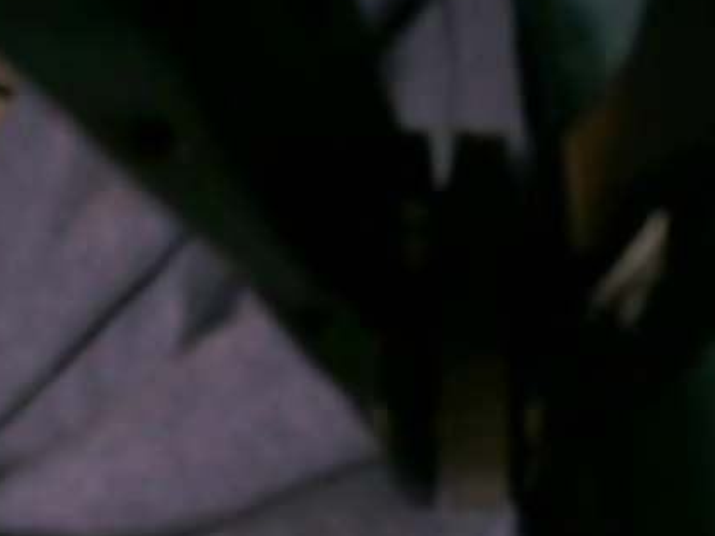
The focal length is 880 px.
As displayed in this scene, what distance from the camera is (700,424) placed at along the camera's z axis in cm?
11.5

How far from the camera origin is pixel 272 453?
6.64 inches

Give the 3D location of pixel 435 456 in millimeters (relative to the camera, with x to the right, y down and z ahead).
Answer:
(8, 22, 100)

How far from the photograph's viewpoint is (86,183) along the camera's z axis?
25.9cm

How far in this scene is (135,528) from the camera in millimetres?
209

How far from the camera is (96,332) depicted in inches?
9.53

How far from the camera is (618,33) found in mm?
143

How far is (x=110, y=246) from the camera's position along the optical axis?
23.7 centimetres

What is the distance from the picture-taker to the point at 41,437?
258 mm

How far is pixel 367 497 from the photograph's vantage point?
158 mm

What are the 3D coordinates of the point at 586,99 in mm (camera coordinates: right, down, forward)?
(37, -28, 145)

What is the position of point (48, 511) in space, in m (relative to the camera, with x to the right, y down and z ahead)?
(-0.077, 0.062, 0.235)
